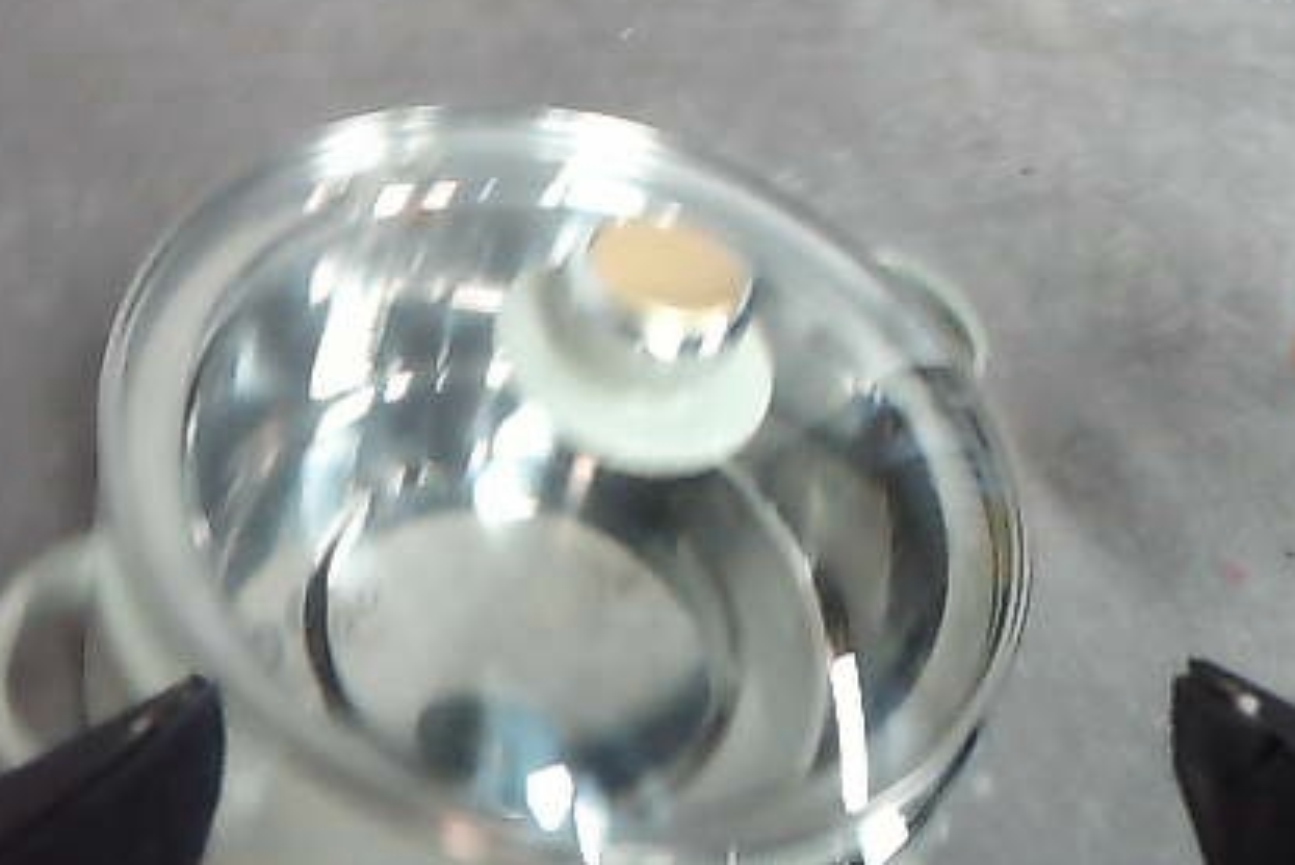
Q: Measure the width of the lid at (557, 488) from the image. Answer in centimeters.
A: 23.4
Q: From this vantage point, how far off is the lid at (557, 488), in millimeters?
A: 498
